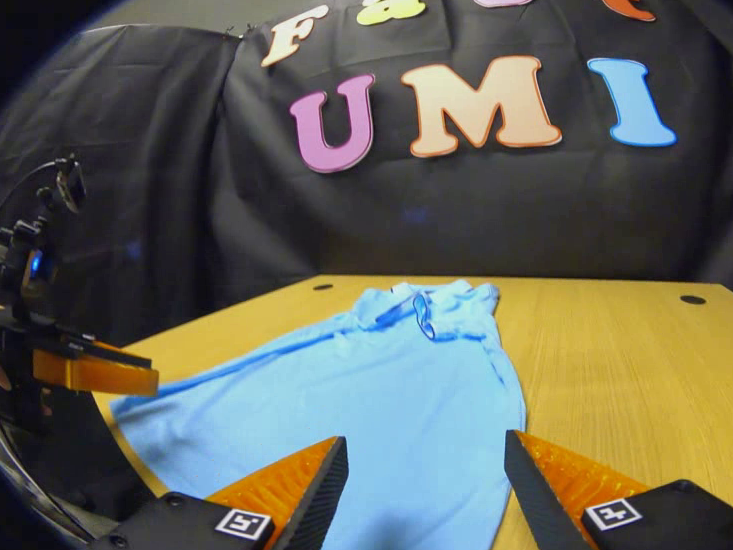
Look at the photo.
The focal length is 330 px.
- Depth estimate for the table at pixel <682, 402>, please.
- 156 millimeters
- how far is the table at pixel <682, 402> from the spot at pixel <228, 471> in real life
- 416 millimeters
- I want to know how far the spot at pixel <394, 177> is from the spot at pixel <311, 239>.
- 334 millimeters
